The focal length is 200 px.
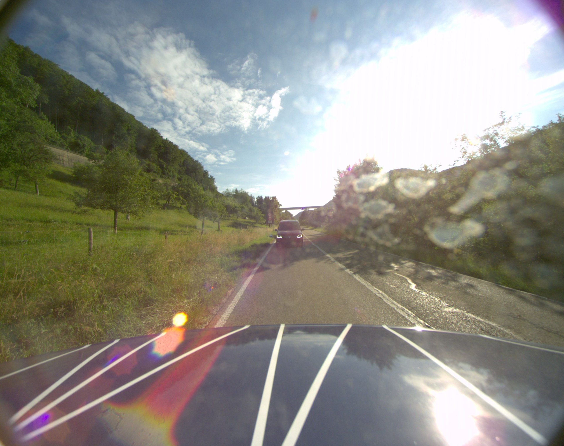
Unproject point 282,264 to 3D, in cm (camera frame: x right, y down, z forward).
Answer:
(-3, 160, 799)

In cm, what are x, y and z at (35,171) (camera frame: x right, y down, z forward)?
(-2725, -585, 2180)

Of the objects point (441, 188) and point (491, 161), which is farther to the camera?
point (441, 188)

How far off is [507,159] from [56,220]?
2533cm

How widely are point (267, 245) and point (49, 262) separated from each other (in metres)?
10.8

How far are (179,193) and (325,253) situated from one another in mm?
41101

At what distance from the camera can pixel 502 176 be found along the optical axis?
932cm

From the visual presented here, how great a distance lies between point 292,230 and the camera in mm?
14688

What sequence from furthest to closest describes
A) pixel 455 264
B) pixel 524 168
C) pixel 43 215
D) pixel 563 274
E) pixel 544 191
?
pixel 43 215 > pixel 524 168 > pixel 455 264 > pixel 563 274 > pixel 544 191

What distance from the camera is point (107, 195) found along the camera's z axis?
12.3 m

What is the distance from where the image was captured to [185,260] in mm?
7075

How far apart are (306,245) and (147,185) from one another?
38.7 feet

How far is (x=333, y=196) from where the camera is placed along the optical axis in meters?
21.8

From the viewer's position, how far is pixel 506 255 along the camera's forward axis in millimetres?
5966

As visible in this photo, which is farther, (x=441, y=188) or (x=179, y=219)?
(x=179, y=219)

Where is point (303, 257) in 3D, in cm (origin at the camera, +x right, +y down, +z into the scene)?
(99, 156, 964)

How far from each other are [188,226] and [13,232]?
21.6 metres

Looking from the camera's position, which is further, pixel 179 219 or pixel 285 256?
pixel 179 219

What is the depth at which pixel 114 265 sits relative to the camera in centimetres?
470

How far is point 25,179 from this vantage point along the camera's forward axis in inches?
1033

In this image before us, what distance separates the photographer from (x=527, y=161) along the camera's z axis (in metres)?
9.09

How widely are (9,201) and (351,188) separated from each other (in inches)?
1142

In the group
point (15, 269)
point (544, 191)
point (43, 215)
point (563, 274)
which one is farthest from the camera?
point (43, 215)
